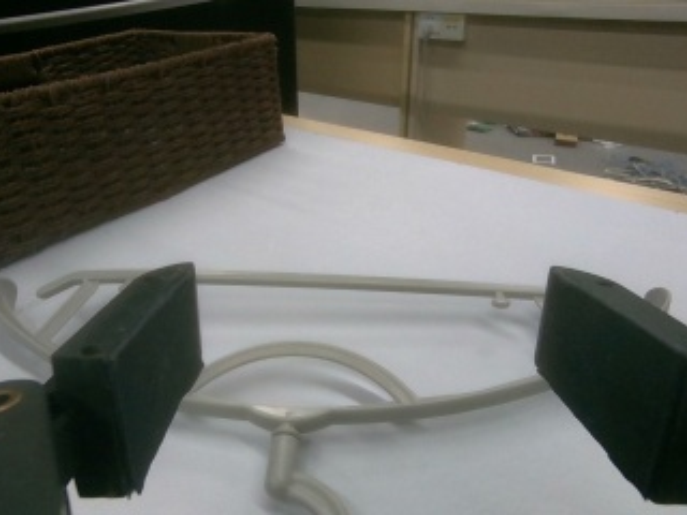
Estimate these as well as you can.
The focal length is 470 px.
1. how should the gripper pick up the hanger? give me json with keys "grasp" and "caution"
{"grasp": "close the jaws around one of the thin bars", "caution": "squeeze gently so the plastic doesn't bend or slip"}
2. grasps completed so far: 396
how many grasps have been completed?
396 grasps
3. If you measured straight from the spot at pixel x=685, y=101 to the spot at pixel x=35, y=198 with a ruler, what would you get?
Approximately 159.4 cm.
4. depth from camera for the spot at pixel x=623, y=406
Approximately 7.6 cm.
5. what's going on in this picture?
a gripper with two dark jaws is held over a pale plastic clothes hanger on a white tabletop, with a brown woven basket behind it to the left.
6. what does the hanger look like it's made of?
light grey plastic
